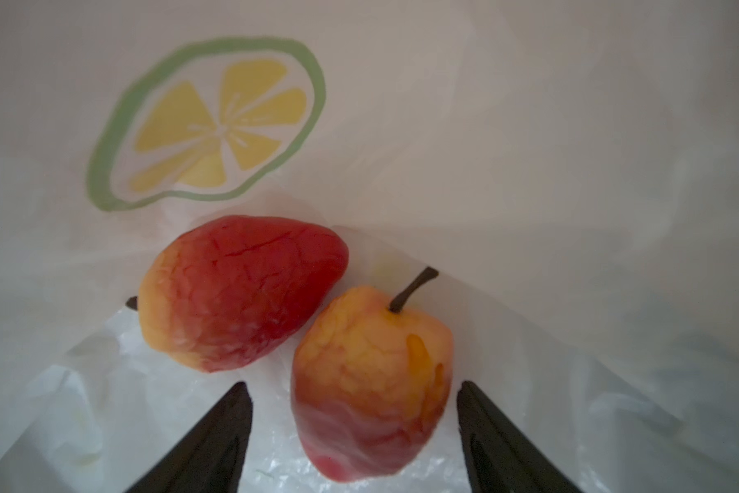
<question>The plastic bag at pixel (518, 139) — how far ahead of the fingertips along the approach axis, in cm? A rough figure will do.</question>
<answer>8</answer>
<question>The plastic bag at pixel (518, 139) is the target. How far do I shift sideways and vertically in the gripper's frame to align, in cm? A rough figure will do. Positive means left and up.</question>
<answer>[-8, 7]</answer>
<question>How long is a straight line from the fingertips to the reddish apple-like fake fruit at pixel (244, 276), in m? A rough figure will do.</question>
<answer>0.05</answer>
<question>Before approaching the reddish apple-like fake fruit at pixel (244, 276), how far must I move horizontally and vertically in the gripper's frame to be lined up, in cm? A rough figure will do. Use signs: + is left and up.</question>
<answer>[4, 3]</answer>
